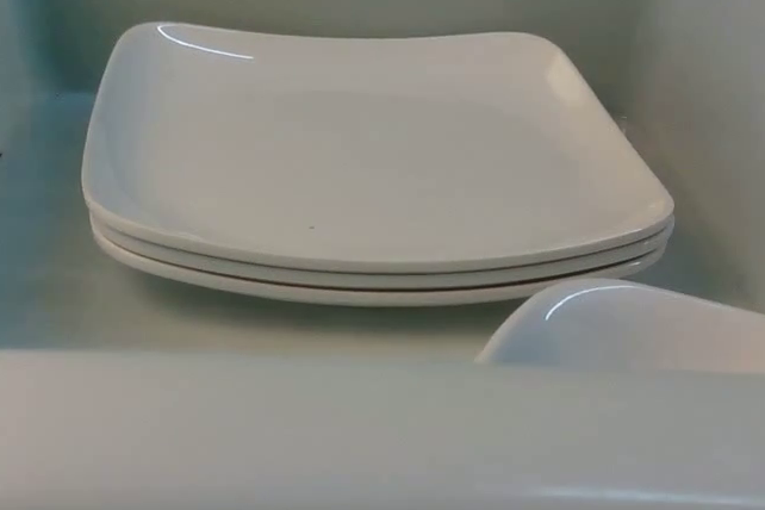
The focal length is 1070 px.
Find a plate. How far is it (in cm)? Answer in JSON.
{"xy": [366, 155], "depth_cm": 48.8}
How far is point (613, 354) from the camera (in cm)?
32.6
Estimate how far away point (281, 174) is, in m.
0.467
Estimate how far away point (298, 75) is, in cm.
55.1
